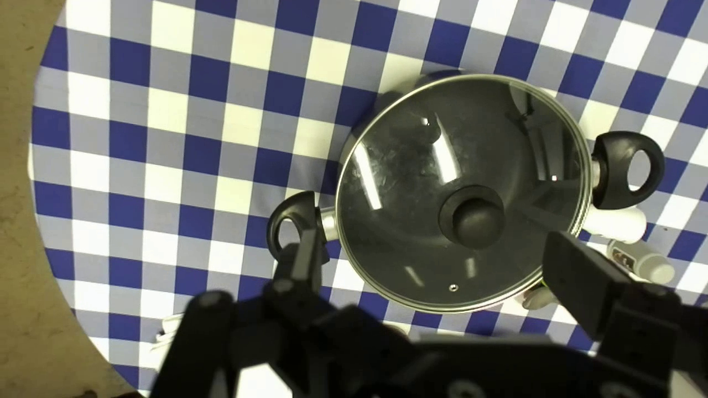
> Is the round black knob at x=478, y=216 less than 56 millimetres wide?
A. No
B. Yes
B
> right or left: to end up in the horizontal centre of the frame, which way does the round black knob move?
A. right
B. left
B
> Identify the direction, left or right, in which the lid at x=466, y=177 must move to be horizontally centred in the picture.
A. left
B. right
A
